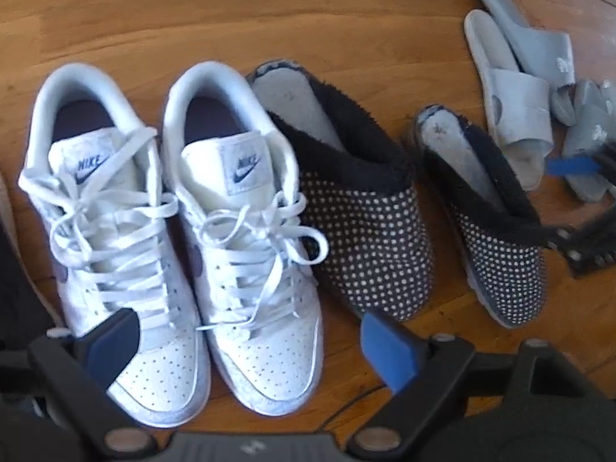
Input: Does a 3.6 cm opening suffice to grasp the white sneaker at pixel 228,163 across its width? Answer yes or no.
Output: No.
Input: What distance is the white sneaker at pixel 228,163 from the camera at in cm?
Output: 27.4
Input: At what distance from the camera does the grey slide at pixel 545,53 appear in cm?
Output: 53.0
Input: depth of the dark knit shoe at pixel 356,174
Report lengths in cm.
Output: 33.0
